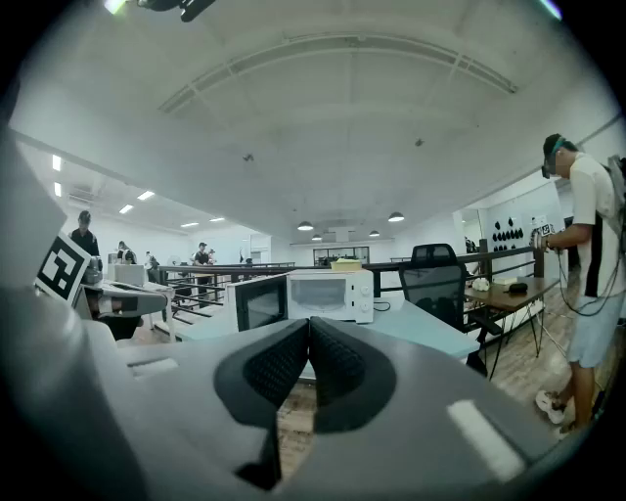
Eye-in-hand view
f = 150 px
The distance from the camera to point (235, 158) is 2601 mm.
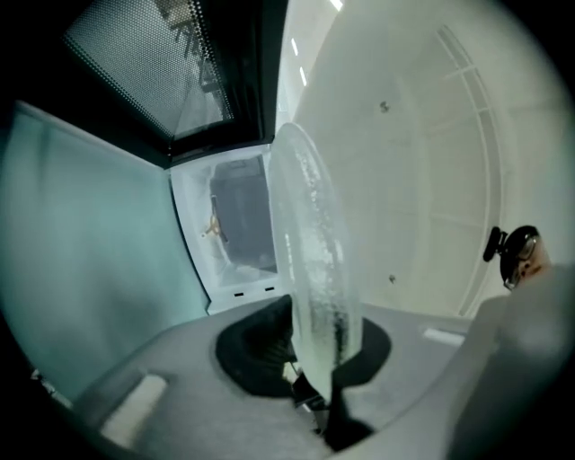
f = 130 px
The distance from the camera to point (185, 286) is 245 mm.
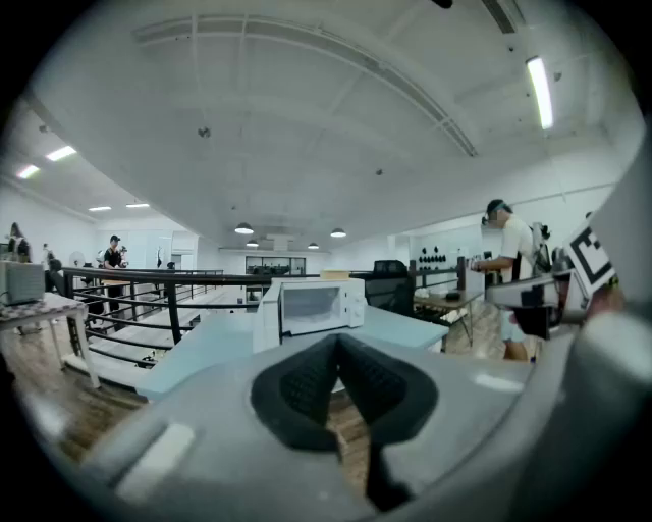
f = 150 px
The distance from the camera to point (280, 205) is 4301 mm.
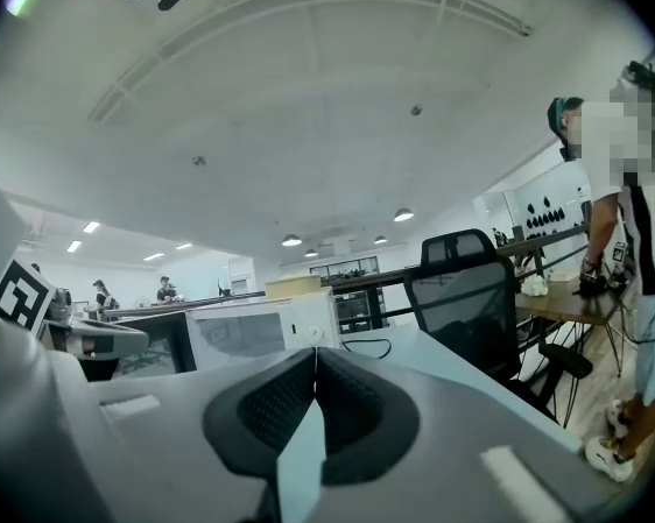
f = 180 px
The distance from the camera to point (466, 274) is 774 mm.
